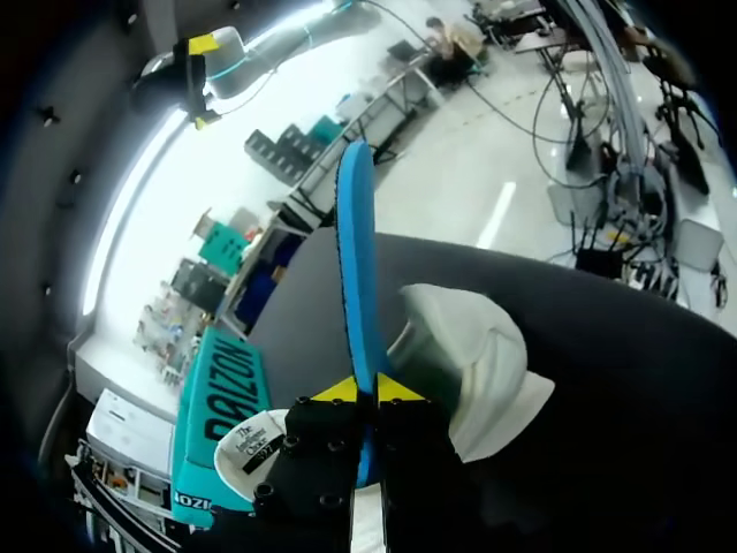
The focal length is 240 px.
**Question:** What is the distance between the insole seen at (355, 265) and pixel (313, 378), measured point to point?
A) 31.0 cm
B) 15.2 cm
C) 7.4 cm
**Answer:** A

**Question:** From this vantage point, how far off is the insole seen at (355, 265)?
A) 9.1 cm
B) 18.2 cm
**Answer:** A

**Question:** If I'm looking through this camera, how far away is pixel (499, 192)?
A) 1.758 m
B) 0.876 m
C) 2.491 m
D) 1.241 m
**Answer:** D

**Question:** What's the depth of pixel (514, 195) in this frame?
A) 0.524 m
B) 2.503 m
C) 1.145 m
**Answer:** C

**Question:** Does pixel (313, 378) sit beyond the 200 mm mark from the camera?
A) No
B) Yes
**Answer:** B

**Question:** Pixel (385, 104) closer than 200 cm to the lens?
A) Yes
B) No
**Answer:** B

